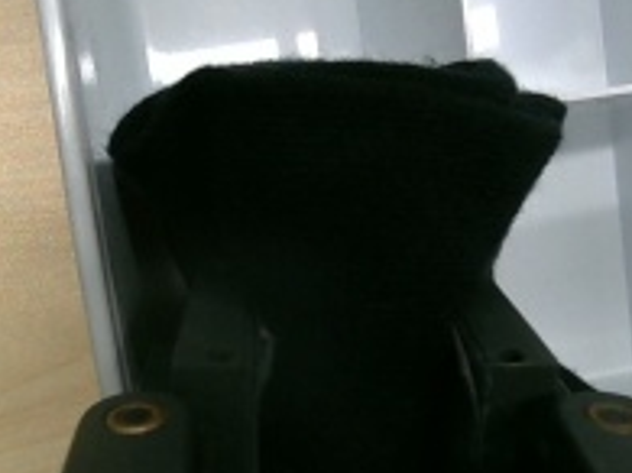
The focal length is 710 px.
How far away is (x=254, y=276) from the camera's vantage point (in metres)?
0.088

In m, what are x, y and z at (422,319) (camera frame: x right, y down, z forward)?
(0.013, 0.010, 0.089)

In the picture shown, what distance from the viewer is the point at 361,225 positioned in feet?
0.276

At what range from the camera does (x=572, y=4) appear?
178mm

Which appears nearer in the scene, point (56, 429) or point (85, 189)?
point (85, 189)

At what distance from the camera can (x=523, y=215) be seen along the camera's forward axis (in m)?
0.177

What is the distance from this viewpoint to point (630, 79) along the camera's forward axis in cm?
17.2

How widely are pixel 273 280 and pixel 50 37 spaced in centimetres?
3.9

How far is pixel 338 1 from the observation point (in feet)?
0.540

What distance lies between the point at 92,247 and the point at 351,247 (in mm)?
30

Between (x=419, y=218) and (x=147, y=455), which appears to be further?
(x=419, y=218)

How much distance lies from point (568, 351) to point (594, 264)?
2.3cm

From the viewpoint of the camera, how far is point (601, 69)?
0.590ft

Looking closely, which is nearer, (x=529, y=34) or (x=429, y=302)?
(x=429, y=302)

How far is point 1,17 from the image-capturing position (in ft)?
0.492

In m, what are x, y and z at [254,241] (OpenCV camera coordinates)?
(-0.008, 0.001, 0.086)
